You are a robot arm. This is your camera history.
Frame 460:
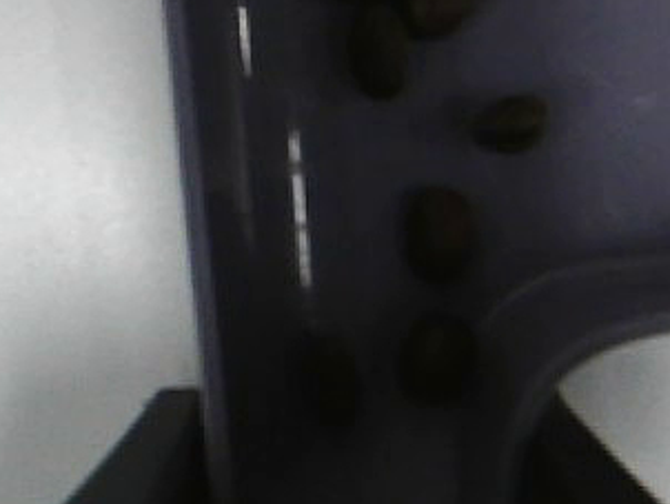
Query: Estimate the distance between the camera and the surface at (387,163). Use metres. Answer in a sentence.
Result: It's roughly 0.115 m from the lens.
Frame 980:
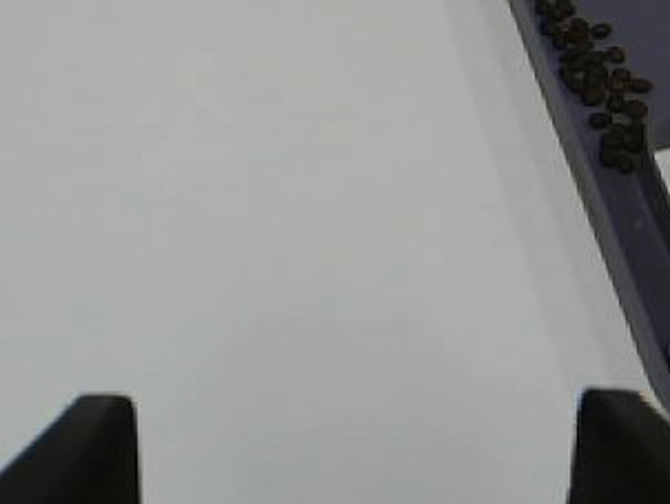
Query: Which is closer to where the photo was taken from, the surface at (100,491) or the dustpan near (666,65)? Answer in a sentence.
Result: The surface at (100,491) is nearer.
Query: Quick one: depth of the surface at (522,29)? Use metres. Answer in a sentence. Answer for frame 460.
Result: I'd say 0.114 m.
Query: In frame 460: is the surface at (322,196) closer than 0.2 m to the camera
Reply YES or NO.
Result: YES
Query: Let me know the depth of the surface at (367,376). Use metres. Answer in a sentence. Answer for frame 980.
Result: It's 0.420 m away.
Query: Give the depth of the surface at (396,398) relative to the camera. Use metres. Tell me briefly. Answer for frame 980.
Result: Close to 0.413 m.
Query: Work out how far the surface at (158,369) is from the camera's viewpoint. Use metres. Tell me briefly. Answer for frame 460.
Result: 0.126 m, roughly.
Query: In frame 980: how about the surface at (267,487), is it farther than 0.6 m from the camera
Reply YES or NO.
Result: NO
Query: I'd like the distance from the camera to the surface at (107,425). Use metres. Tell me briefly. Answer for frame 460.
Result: Approximately 0.127 m.
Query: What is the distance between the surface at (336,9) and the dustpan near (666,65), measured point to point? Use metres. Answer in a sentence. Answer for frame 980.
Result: The distance is about 0.165 m.
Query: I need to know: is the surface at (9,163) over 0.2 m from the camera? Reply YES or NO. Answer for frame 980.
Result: YES
